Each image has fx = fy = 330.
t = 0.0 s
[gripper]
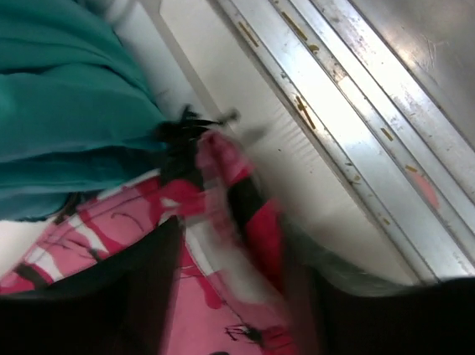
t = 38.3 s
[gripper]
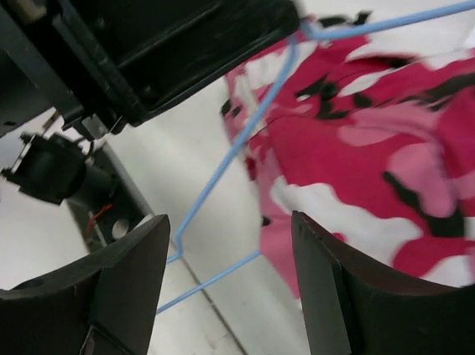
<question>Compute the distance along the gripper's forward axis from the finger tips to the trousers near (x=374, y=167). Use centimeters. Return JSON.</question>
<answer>{"answer_cm": 5.4}</answer>
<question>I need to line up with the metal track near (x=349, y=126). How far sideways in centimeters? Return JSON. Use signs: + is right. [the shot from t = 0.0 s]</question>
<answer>{"right_cm": 7.2}</answer>
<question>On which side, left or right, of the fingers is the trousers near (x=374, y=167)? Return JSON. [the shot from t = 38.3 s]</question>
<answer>{"answer": "right"}</answer>
